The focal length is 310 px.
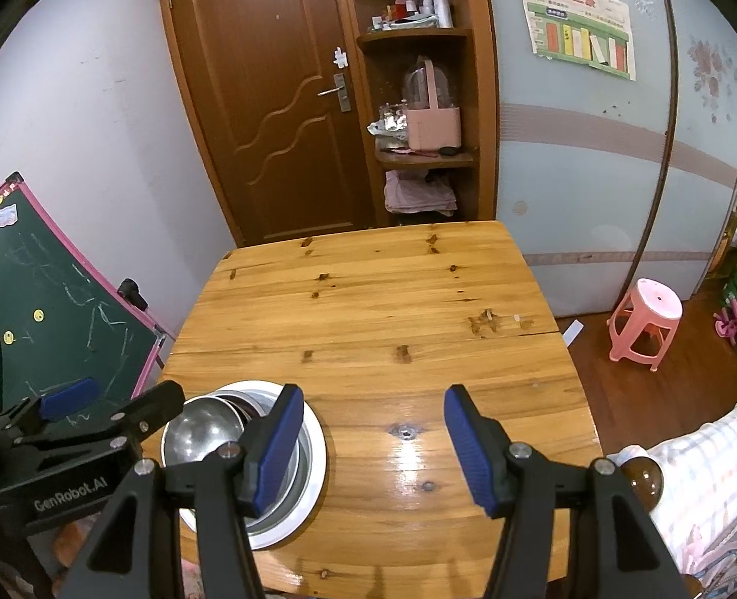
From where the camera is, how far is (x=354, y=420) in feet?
1.146

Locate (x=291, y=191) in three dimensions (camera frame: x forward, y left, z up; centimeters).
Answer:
(153.6, 41.2, 58.1)

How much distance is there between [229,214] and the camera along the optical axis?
1605 mm

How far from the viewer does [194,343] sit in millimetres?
492

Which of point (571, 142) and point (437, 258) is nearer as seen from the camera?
point (437, 258)

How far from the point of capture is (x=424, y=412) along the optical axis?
342mm

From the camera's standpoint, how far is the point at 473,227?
621 millimetres

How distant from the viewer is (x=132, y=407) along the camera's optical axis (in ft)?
0.317

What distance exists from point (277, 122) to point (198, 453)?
57.83 inches

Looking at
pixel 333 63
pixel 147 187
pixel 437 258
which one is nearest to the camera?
pixel 437 258

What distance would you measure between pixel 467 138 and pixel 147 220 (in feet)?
4.092

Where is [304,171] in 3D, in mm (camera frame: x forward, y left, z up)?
(1459, 329, 662)

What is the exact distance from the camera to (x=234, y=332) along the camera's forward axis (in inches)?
19.52

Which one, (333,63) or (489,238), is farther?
(333,63)

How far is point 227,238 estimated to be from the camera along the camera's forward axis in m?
1.647

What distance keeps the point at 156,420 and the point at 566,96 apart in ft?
3.440

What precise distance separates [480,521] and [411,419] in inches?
5.83

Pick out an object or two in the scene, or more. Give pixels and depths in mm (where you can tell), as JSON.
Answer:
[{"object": "plate", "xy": [318, 461], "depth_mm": 297}, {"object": "pink plastic stool", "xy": [647, 316]}]
